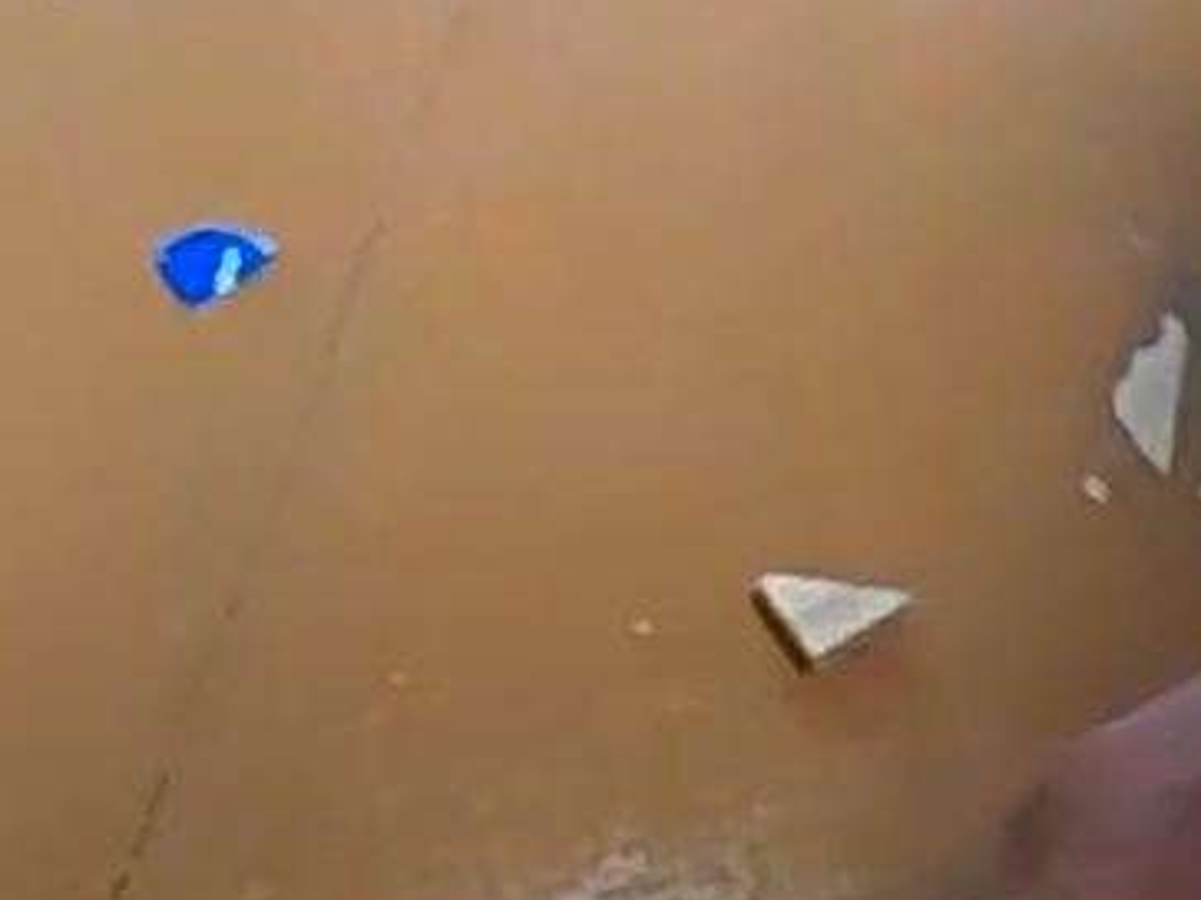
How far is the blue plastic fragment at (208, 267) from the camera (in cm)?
63.4
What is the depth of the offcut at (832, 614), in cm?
56.9
